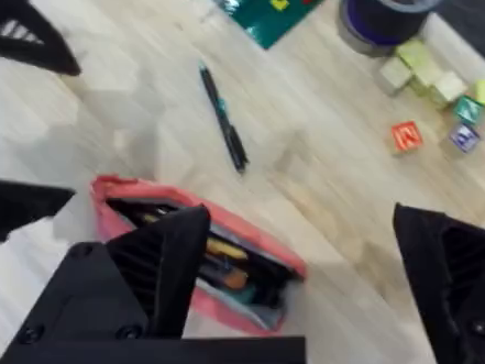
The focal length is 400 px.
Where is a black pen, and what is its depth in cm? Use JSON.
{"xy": [222, 117], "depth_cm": 47.1}
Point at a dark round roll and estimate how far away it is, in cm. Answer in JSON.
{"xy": [384, 18], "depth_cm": 43.4}
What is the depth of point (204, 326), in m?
0.437
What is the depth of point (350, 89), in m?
0.499
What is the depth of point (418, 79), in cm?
48.0
